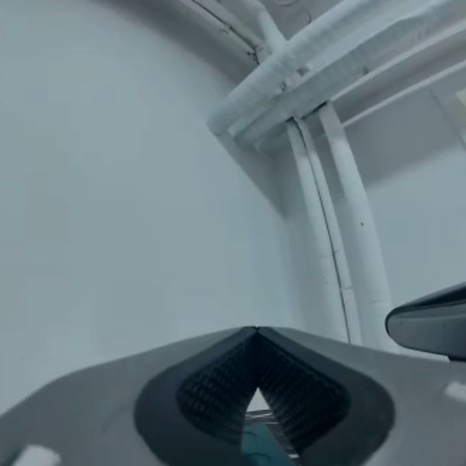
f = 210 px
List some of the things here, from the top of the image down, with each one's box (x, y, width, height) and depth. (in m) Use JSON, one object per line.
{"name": "white pipe", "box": [318, 103, 130, 257], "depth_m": 0.669}
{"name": "white pipe", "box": [297, 120, 66, 226], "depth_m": 0.759}
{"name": "white pipe", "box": [287, 121, 62, 221], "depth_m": 0.842}

